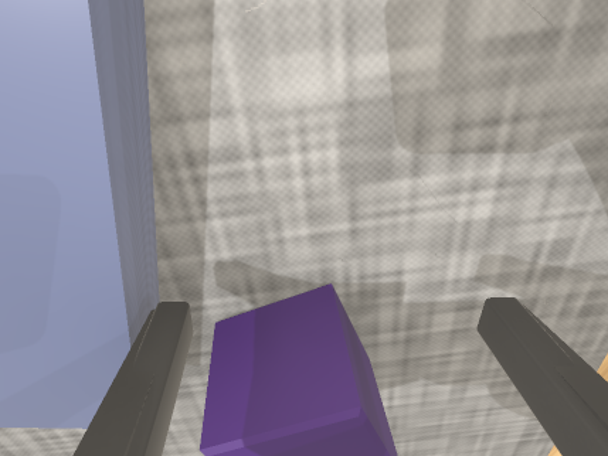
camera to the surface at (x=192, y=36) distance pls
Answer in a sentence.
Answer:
Looking through the camera, the surface at (x=192, y=36) is about 6.9 centimetres away.
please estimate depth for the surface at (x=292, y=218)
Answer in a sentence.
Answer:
The surface at (x=292, y=218) has a depth from the camera of 10.2 centimetres.
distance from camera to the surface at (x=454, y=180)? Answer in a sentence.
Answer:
The distance between the lens and the surface at (x=454, y=180) is 10.0 centimetres.
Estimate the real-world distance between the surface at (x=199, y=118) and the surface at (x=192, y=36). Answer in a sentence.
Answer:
The surface at (x=192, y=36) lies at a distance from the surface at (x=199, y=118) of about 1.8 centimetres.
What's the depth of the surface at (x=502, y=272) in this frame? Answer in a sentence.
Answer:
The distance from the camera to the surface at (x=502, y=272) is 12.5 centimetres.
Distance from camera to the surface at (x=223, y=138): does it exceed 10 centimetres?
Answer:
No.
